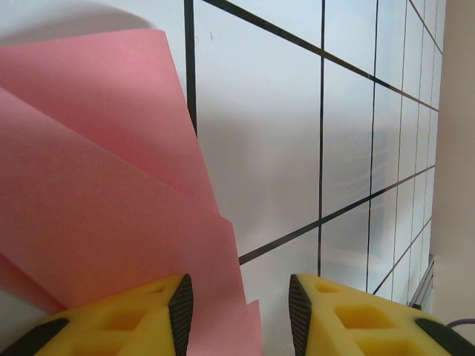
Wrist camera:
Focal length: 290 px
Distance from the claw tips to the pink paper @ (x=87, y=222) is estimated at 5 cm.
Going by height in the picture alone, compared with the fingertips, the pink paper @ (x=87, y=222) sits higher.
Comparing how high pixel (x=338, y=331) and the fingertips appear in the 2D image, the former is lower.
